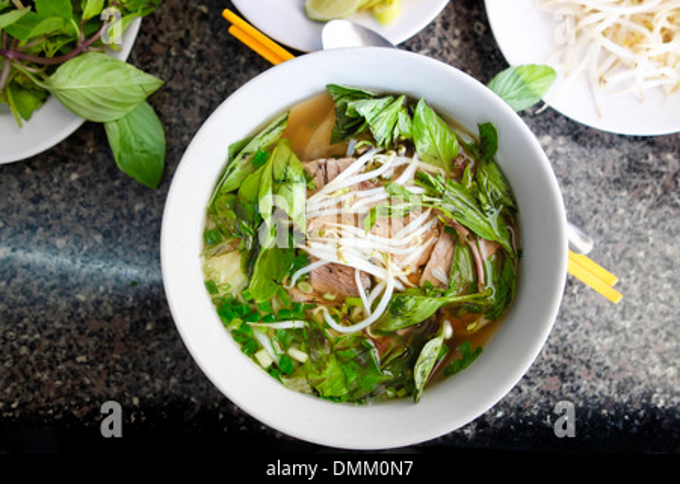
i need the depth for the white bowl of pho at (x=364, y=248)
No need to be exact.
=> 48 cm
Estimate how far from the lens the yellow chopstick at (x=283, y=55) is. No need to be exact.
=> 52 cm
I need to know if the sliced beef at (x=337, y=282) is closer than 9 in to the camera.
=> No
